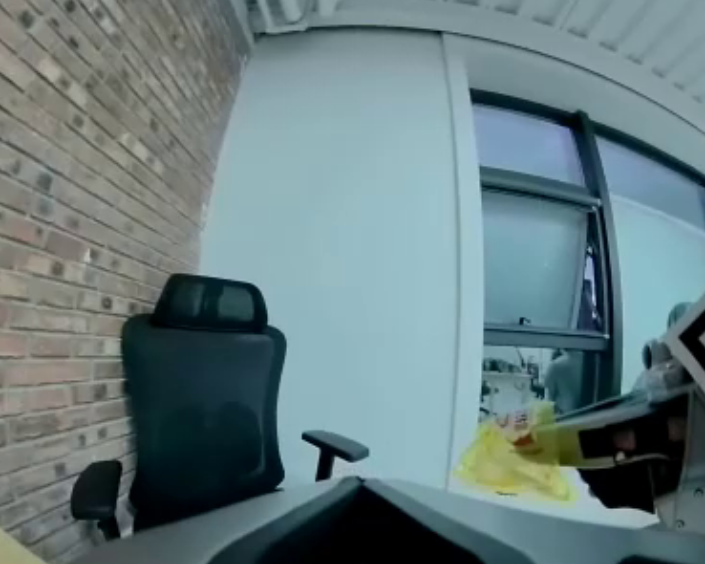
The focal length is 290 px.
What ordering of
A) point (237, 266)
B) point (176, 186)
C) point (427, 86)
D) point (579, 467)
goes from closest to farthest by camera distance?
point (579, 467), point (176, 186), point (237, 266), point (427, 86)

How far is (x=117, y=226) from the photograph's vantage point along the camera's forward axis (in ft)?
2.279

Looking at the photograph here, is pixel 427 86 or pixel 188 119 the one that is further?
pixel 427 86

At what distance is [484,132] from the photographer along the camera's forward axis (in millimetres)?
1651

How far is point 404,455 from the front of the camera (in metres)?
0.914

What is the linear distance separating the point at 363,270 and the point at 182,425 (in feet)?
2.630

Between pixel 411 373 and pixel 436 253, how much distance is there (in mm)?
469

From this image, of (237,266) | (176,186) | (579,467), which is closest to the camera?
(579,467)

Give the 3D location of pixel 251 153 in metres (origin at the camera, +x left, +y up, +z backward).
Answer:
(0.446, 0.584, -1.250)

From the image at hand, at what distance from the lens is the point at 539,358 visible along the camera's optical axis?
145.1cm

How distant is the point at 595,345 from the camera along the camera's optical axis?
49.48 inches

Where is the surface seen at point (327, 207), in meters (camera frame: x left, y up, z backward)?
(0.098, 0.298, -1.160)

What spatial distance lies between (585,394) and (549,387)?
0.240 metres

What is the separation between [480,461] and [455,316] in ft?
3.060

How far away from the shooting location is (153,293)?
0.855 m

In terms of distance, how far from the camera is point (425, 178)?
3.872 feet

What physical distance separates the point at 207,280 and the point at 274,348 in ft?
1.063

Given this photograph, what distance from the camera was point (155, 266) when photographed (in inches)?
34.15

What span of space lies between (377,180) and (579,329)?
4.198 feet

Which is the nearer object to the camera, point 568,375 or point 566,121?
point 568,375

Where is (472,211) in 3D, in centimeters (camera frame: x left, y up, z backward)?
(-48.5, 30.0, -113.9)

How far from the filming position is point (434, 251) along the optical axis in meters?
1.101
